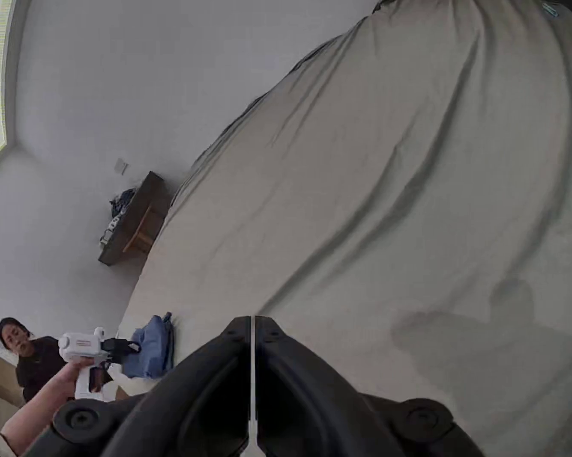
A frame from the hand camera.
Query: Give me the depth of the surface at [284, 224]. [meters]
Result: Roughly 0.490 m
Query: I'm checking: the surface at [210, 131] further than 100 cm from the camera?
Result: Yes
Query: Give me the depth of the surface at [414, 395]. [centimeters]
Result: Roughly 18.7 cm
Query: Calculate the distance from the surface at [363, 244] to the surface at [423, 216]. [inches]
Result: Roughly 3.6 in
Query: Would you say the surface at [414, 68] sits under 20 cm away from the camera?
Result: No
